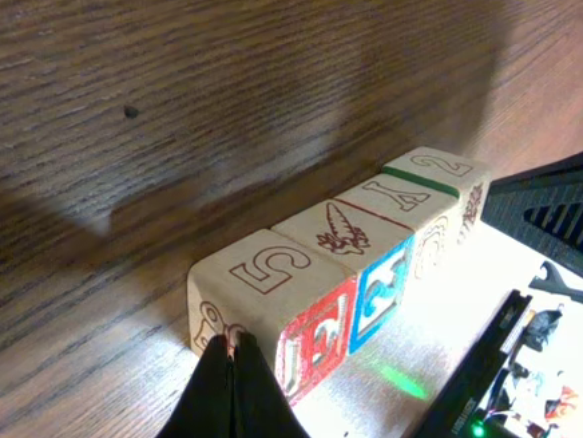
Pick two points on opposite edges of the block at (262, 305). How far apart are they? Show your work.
Real size: about 4.6 cm
Opposite edges: (192, 269), (347, 350)
Size in the image = sqrt((347 - 192)^2 + (350 - 269)^2) = 175 px
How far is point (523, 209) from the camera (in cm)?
18.0
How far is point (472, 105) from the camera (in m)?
0.208
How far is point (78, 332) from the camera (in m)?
0.092
